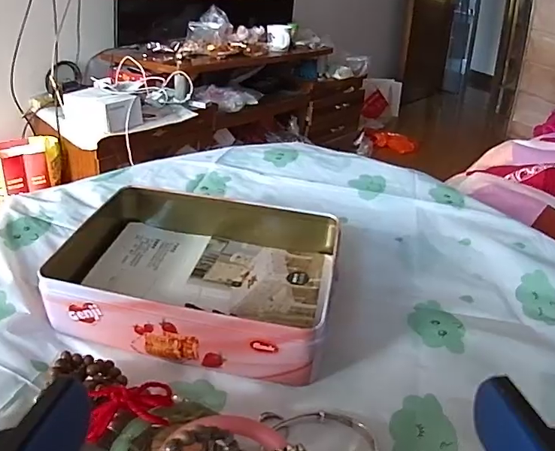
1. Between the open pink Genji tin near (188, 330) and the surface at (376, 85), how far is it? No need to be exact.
about 2.76 m
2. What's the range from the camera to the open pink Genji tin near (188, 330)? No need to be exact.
about 0.28 m
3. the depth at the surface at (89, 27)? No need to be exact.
about 1.45 m
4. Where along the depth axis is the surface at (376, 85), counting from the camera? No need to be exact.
about 2.77 m
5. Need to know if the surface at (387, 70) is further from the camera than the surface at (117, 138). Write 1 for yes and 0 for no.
1
